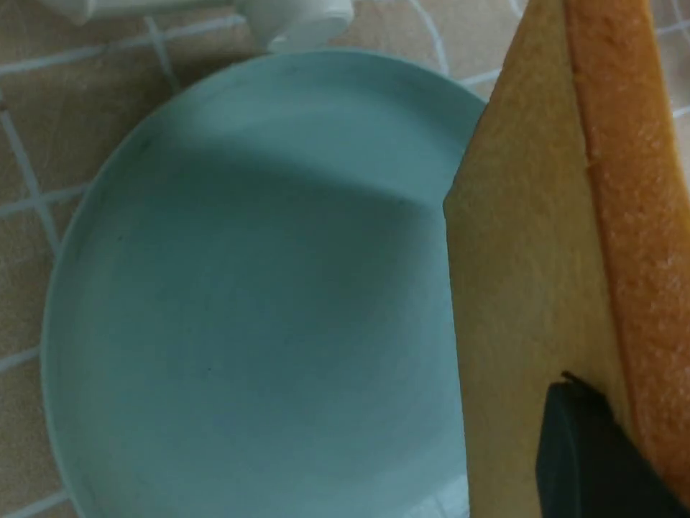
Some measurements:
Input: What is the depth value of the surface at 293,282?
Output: 22.0 cm.
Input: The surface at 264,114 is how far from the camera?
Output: 21.6 cm.
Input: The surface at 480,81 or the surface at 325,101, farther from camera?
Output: The surface at 480,81.
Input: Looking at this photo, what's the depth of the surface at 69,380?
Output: 18.5 cm.
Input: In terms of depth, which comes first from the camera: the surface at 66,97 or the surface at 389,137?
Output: The surface at 66,97.
